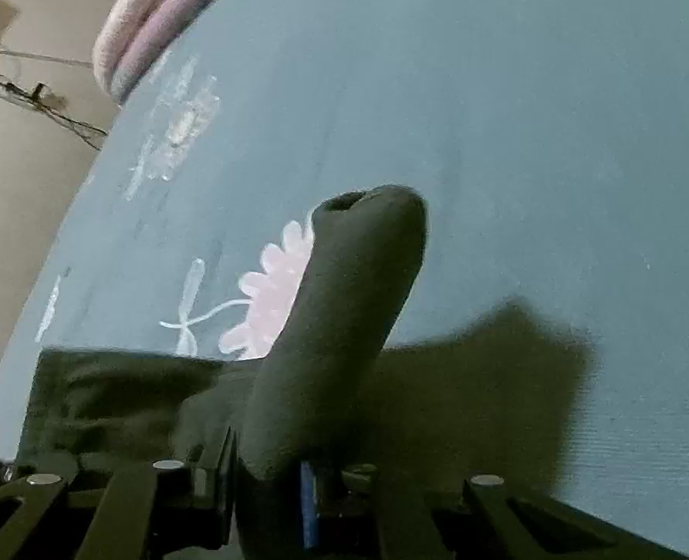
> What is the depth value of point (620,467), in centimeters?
Around 16.1 centimeters.
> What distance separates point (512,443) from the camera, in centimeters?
Maybe 19.3 centimeters.
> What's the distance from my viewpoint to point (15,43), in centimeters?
The camera is 173.8 centimeters from point (15,43).
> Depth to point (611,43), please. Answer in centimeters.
Approximately 23.6 centimeters.
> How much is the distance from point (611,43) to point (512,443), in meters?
I get 0.186 meters.
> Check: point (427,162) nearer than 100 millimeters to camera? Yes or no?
no
